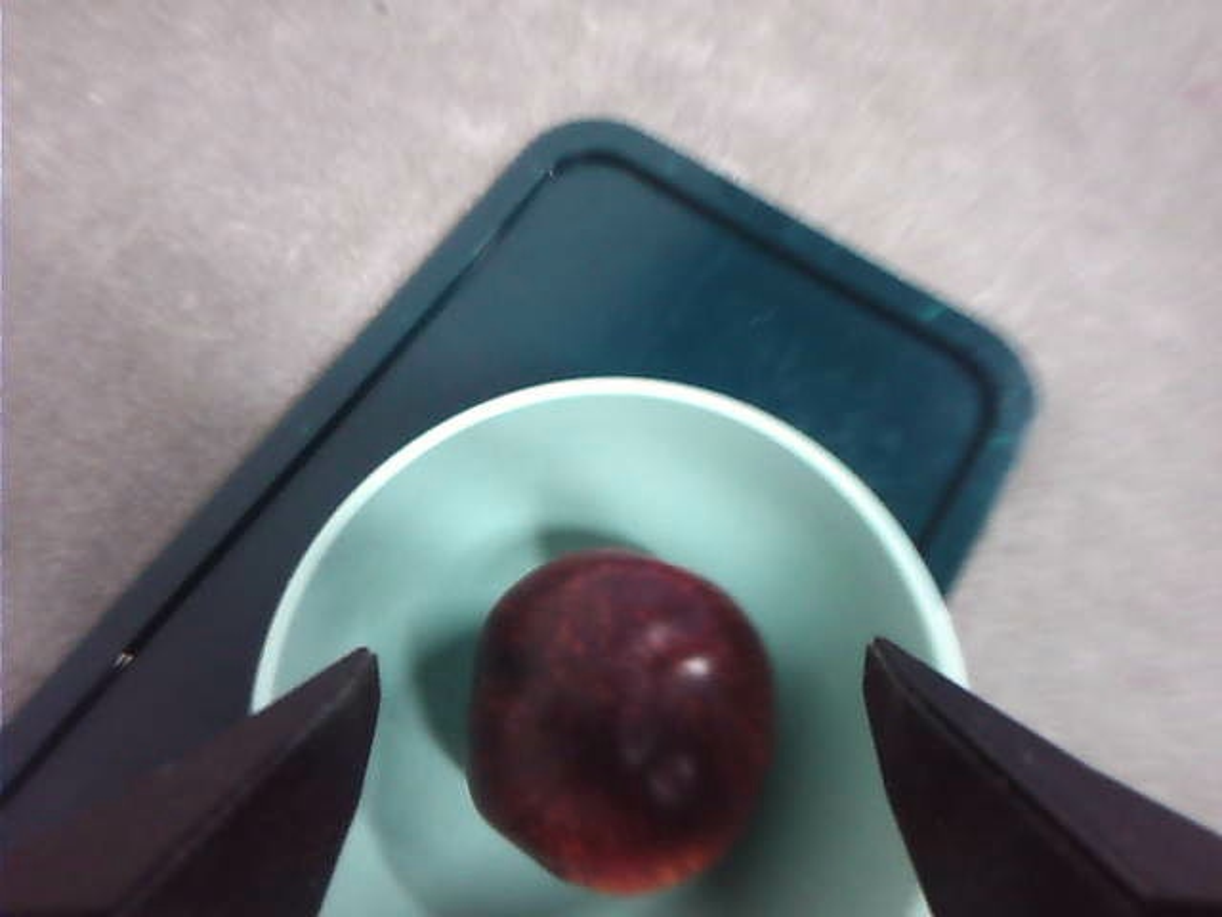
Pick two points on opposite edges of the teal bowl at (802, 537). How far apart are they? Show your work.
Actual span ≈ 12.7 cm
Opposite edges: (264, 648), (959, 648)
Apparent span = 959 − 264 = 695 px
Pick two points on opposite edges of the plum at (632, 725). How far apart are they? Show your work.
Actual span ≈ 5.7 cm
Opposite edges: (471, 701), (773, 746)
Apparent span = √((773 − 471)² + (746 − 701)²) = 305 px
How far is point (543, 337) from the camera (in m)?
0.239
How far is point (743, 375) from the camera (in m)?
0.238
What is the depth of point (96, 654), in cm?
20.2
